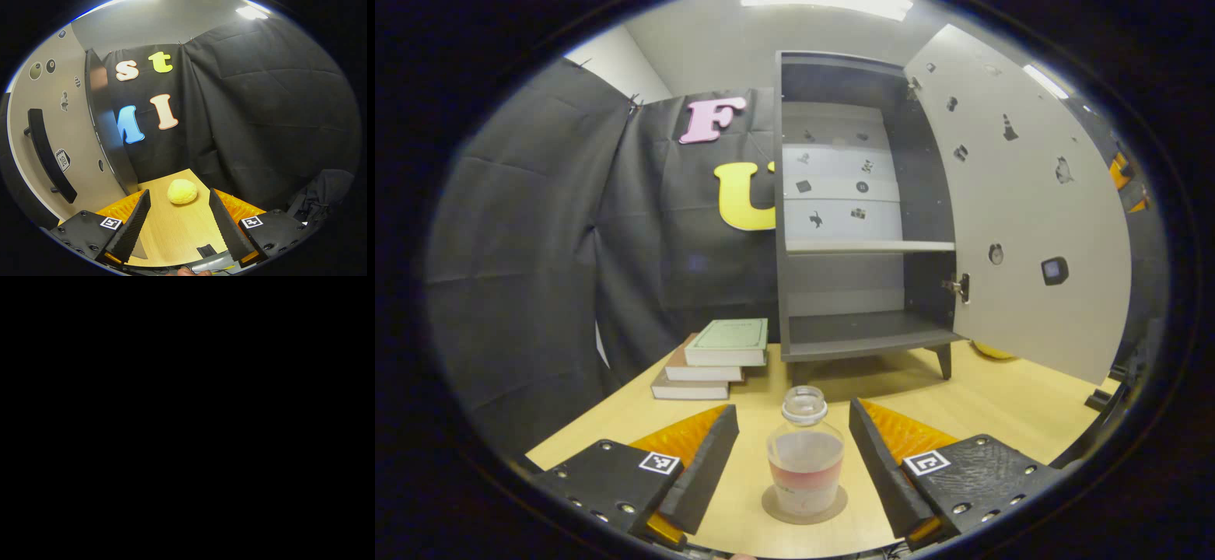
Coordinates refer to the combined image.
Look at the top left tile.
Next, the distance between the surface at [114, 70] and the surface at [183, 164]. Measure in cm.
approx. 43.2 centimetres
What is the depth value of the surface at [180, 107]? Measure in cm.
approx. 38.1 centimetres
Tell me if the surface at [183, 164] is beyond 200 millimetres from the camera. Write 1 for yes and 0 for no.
1
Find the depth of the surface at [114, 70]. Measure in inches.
approx. 11.3 inches
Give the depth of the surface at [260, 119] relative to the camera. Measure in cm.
approx. 26.2 centimetres
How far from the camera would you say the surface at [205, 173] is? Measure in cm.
approx. 42.2 centimetres
